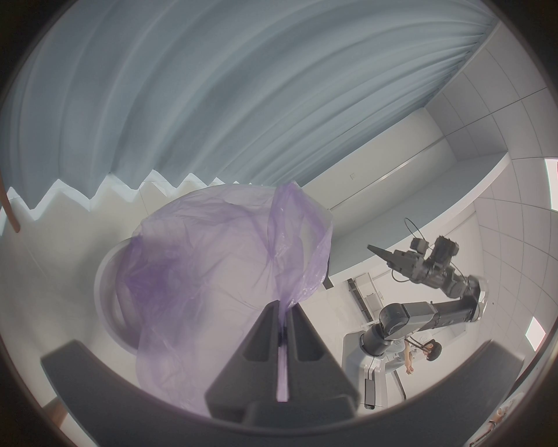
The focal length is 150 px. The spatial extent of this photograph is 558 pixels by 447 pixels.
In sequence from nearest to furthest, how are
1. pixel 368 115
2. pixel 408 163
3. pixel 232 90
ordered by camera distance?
1. pixel 232 90
2. pixel 368 115
3. pixel 408 163

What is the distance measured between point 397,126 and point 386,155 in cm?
49.4

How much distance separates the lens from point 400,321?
0.26 metres

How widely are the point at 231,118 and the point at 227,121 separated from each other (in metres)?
0.02

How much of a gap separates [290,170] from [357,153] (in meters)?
1.29

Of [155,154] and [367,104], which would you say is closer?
[155,154]

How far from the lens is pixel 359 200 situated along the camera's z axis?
83.33 inches

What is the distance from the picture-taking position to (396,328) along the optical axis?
26.3 cm

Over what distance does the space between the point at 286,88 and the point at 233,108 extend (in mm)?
264

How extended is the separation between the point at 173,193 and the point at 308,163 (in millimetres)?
1196

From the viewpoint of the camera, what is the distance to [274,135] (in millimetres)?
725

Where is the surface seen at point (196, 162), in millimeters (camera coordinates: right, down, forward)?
(-318, -236, 511)

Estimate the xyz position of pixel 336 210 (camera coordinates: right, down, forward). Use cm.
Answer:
(89.2, -20.6, 224.4)

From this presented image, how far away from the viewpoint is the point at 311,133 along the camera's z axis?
88.1 centimetres

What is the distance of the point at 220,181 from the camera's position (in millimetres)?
869

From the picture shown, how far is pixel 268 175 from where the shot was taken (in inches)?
46.42

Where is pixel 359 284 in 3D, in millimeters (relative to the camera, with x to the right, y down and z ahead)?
(1278, 944, 2107)

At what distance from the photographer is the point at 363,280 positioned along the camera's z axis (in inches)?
82.69

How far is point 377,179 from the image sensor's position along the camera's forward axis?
1944 mm

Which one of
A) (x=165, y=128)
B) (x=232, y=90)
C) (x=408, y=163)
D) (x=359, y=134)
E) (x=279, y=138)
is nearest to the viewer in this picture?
(x=165, y=128)

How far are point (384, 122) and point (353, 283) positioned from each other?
7.648ft

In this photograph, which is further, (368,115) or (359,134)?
(359,134)

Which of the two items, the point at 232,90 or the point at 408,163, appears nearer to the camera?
the point at 232,90
